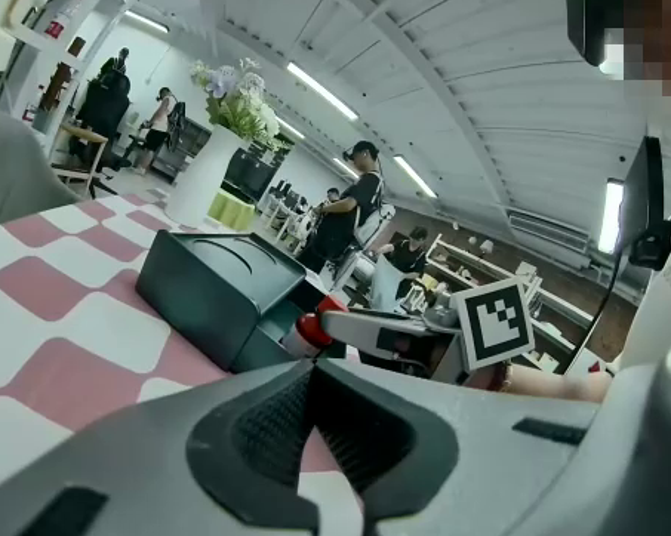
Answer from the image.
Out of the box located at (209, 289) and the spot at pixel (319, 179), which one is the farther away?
the spot at pixel (319, 179)
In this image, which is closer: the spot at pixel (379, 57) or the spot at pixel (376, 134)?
the spot at pixel (379, 57)
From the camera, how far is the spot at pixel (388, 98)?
roughly 8.7 feet
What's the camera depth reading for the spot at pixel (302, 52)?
roughly 7.9 feet
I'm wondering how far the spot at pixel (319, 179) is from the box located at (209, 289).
roughly 15.1 feet
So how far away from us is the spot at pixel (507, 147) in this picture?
roughly 7.3 feet
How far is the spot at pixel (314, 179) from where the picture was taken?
roughly 14.4 feet
